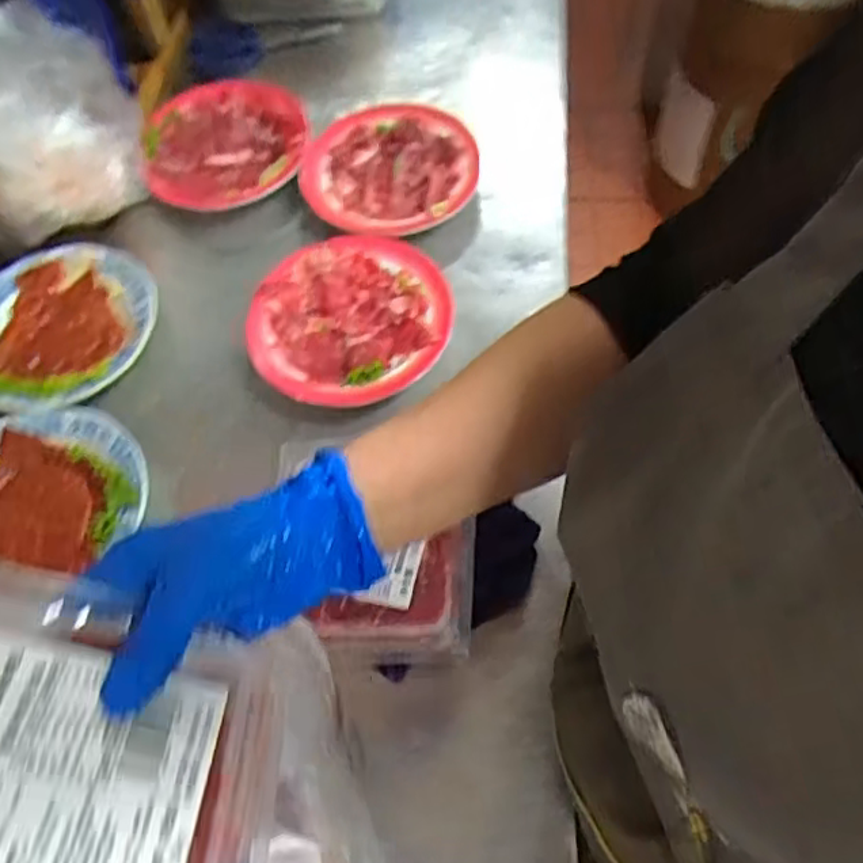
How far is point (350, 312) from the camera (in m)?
0.636
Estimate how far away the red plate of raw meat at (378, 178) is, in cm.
74.3
